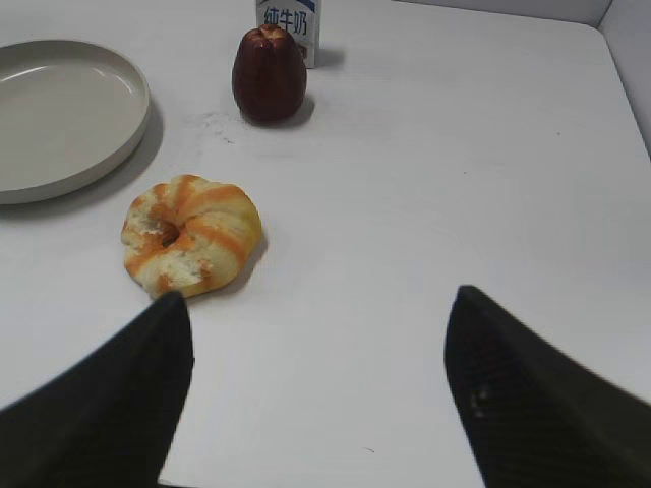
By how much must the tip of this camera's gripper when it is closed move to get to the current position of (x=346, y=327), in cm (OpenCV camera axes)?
(1.4, 4.6, 22.9)

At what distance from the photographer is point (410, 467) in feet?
0.959

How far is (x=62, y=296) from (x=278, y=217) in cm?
17.0

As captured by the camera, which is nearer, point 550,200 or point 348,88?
point 550,200

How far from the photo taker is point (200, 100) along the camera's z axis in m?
0.510

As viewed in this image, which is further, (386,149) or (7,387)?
(386,149)

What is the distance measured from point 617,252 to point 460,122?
183 mm

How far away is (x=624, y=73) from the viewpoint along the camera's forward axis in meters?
0.547

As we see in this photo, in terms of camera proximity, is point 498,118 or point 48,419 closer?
point 48,419

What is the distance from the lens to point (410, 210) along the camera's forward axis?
42.0cm

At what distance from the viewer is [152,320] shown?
0.101 metres

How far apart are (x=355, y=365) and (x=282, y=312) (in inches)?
2.54

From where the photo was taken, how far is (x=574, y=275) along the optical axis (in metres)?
0.381

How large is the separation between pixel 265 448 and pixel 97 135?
0.316 meters

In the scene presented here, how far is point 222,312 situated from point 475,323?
0.279 metres

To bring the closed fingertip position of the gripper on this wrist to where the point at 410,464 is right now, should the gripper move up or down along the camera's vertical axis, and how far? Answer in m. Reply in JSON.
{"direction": "down", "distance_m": 0.114}

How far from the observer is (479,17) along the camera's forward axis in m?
0.614

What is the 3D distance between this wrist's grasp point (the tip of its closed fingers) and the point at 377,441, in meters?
0.211

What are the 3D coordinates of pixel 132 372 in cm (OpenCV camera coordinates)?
(-3.4, 2.5, 8.7)

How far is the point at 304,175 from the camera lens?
1.464 feet

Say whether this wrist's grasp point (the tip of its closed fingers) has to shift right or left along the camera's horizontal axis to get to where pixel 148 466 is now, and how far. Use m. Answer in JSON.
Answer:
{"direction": "left", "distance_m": 0.032}

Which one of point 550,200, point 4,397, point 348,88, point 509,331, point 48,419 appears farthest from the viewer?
point 348,88

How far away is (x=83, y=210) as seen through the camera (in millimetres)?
418

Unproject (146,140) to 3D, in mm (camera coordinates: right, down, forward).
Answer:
(-170, -80, 472)

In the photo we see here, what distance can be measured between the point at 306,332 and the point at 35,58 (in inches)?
15.50

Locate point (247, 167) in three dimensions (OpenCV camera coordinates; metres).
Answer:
(-0.073, -0.053, 0.453)

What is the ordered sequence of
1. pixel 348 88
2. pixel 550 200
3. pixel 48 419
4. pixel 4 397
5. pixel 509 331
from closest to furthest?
pixel 48 419 → pixel 509 331 → pixel 4 397 → pixel 550 200 → pixel 348 88
